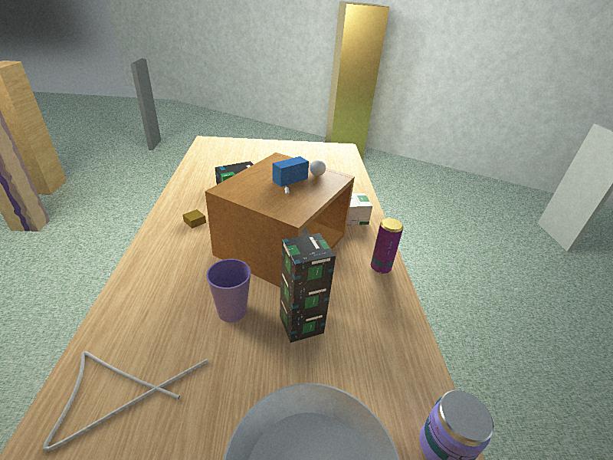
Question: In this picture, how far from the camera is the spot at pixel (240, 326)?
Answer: 26.7 inches.

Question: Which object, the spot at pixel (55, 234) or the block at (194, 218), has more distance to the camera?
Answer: The spot at pixel (55, 234).

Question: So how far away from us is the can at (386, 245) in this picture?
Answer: 30.7 inches.

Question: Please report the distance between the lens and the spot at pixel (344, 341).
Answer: 26.2 inches.

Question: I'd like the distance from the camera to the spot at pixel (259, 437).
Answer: 20.0 inches.

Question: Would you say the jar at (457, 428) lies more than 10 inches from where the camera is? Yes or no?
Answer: Yes.

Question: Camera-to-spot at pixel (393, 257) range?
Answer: 31.7 inches.

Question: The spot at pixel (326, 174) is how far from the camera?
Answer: 33.4 inches.

